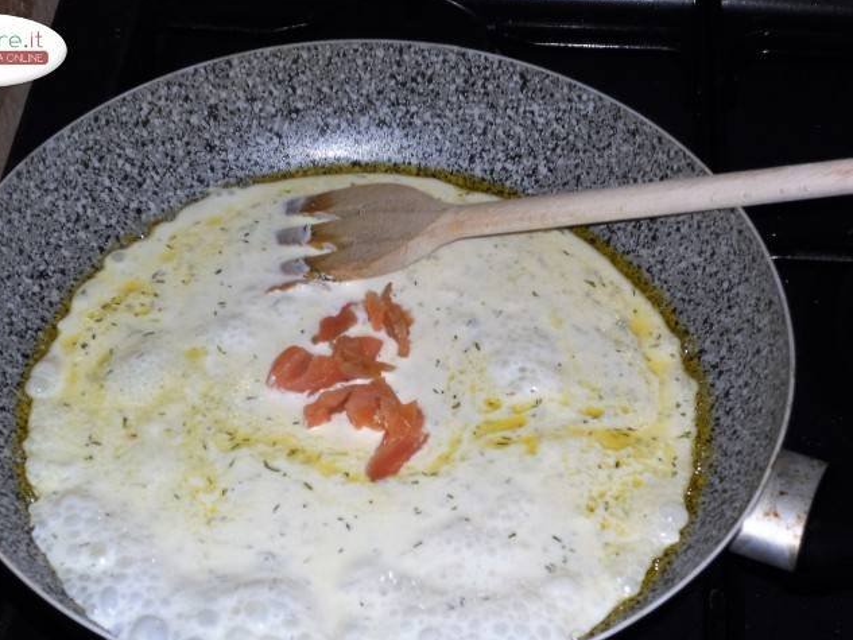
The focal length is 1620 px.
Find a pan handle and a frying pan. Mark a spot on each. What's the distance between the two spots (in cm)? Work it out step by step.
Pan handle: at (802, 519), depth ≈ 48.5 cm
Frying pan: at (355, 128), depth ≈ 63.8 cm
Gap across the image ≈ 19.3 cm
Depth gap = 63.8 - 48.5 = 15.3 cm
Straight-line distance = sqrt(gap across the image^2 + depth gap^2) = sqrt(19.3^2 + 15.3^2) = 24.6 cm
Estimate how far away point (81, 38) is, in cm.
68.4
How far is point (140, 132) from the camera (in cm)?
61.3
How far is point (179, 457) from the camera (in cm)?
53.8
